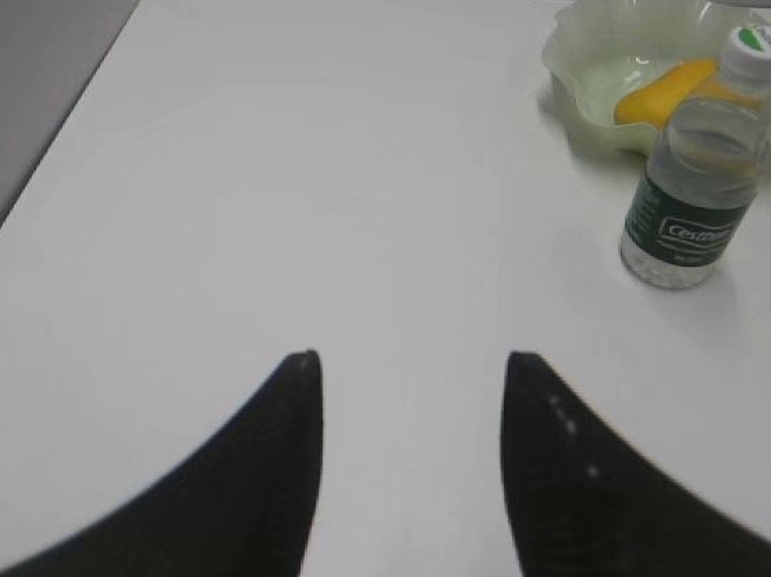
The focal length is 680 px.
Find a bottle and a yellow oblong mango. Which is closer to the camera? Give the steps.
Bottle: pixel (696, 191), depth ≈ 38.6 cm
Yellow oblong mango: pixel (653, 103), depth ≈ 51.3 cm
Comparison: 38.6 < 51.3
Closer to the camera: bottle
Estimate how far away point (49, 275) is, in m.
0.44
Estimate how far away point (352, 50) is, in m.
0.63
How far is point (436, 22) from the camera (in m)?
0.67
